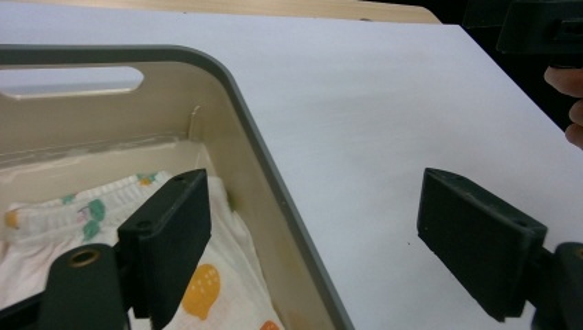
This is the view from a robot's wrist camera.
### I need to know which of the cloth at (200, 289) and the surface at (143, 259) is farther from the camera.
I'd go with the cloth at (200, 289).

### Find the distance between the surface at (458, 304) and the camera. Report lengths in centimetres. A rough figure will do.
Depth: 28 cm.

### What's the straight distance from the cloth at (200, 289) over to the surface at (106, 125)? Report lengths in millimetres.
146 mm or so.

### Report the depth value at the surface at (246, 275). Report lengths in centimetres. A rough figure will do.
Maybe 22 cm.

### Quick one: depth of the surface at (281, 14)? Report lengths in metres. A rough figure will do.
Depth: 0.48 m.

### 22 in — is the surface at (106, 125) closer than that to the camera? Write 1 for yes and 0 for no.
1

